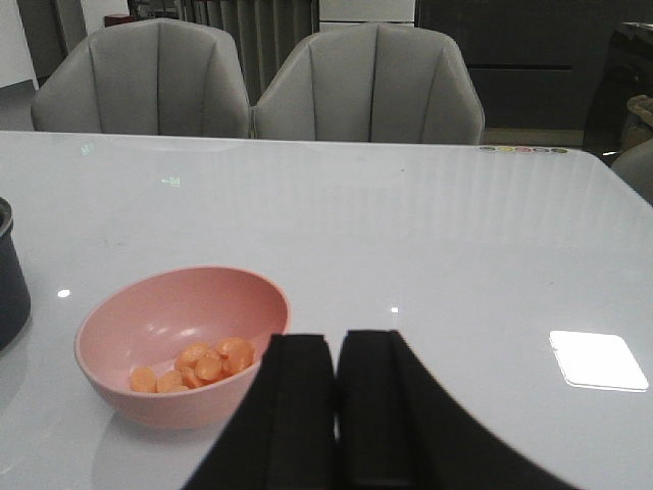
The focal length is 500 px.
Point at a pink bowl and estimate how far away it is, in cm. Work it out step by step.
Pixel: (170, 310)
Edges: (126, 417), (223, 268)
Size in the image = sqrt((223 - 126)**2 + (417 - 268)**2) = 178 px
Physical size ~ 12.9 cm
Depth = focal length * physical size / size in the image = 500 * 12.9 / 178 = 36.2 cm
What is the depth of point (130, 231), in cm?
57.2
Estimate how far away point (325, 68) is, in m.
1.069
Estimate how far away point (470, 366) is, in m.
0.369
